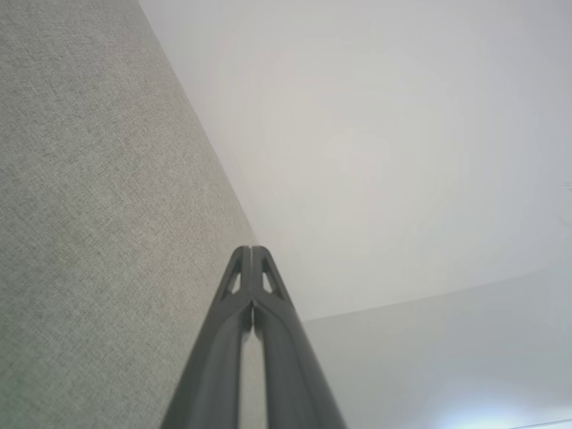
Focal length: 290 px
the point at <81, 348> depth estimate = 15 centimeters
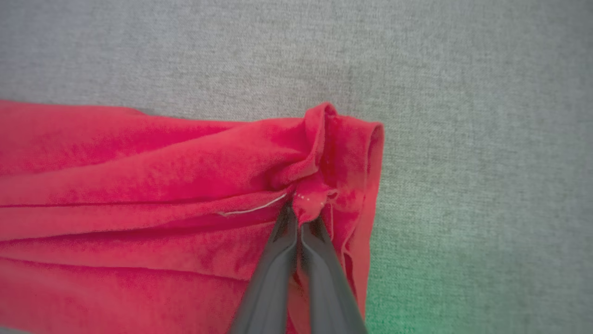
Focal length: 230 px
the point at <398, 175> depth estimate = 10 centimeters
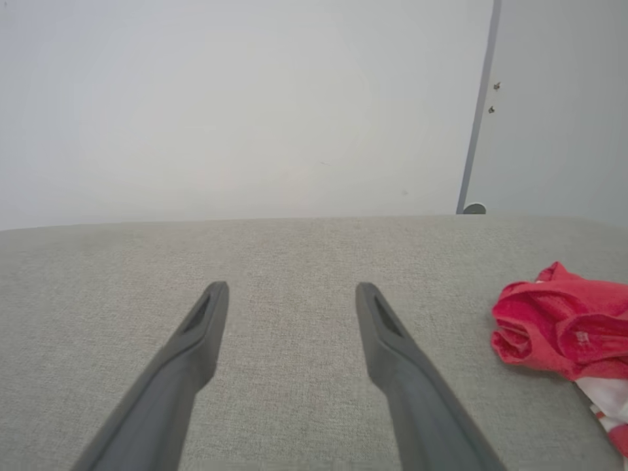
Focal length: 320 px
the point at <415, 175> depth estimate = 61 centimeters
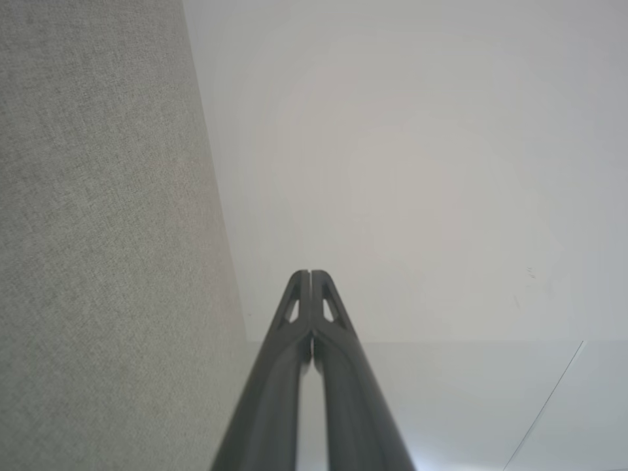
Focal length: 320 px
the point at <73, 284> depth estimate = 17 centimeters
